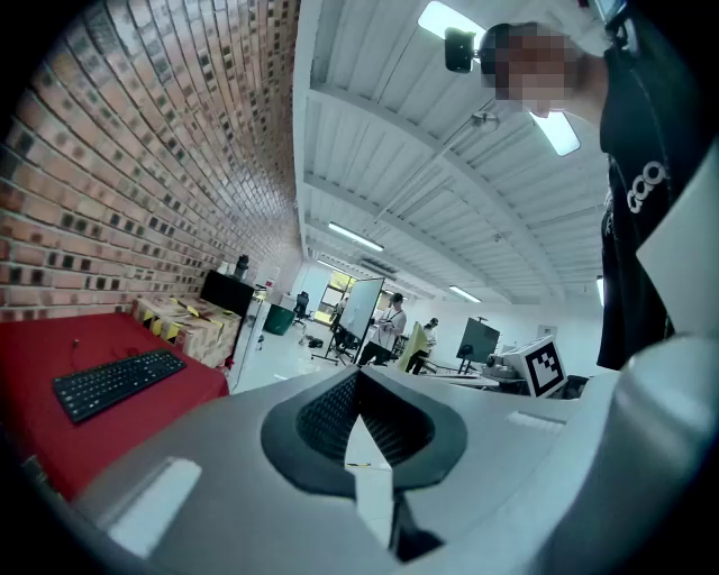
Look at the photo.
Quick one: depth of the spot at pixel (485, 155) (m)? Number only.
1.189
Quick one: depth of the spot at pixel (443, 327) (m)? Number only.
4.868
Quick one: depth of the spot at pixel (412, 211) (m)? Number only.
2.582
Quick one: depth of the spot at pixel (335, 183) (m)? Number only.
2.573
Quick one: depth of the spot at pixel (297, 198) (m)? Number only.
2.497
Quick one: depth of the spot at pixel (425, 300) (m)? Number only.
5.340
